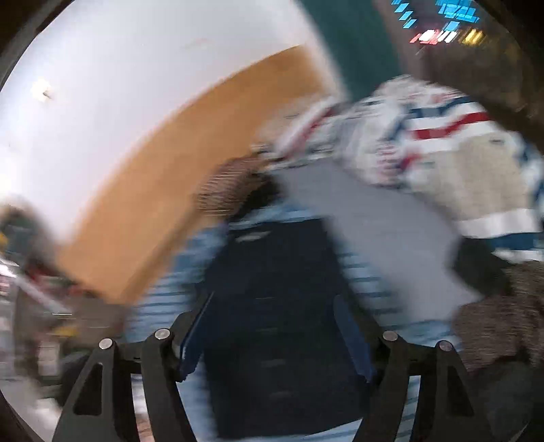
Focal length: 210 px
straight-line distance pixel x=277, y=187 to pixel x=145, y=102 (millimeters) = 636
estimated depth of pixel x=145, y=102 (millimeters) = 563
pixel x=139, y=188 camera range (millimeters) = 643
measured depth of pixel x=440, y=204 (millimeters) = 432
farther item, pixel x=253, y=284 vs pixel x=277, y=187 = pixel x=277, y=187
